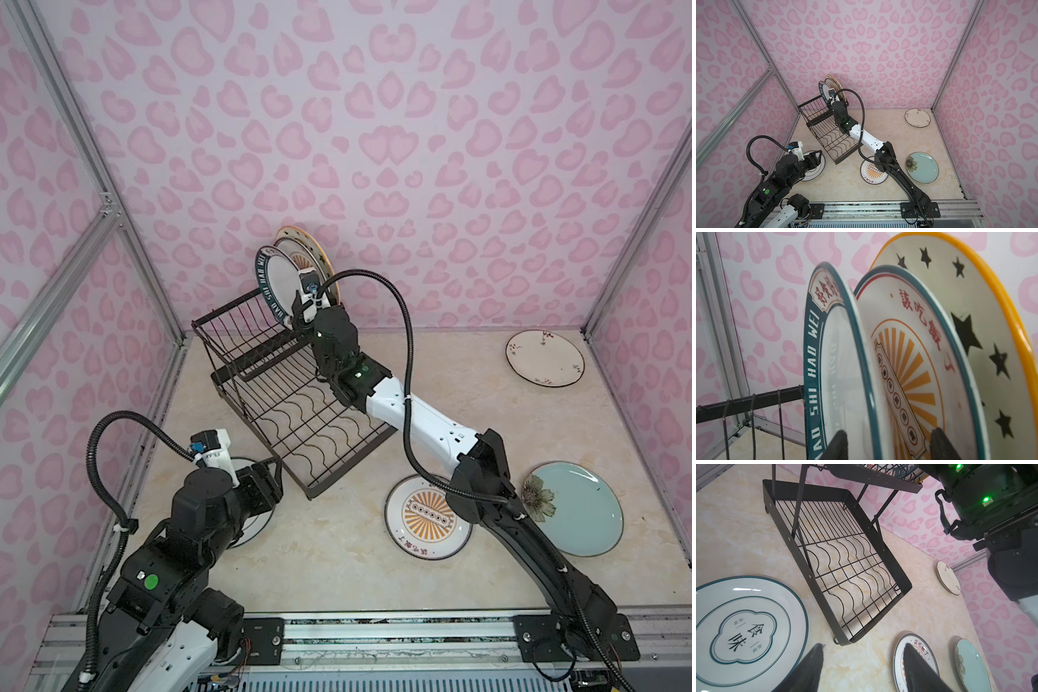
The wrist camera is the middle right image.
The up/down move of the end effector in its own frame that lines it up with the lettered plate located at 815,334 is 0.5 cm up.
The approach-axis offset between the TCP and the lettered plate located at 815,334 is 9.3 cm.
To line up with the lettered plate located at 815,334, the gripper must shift left.
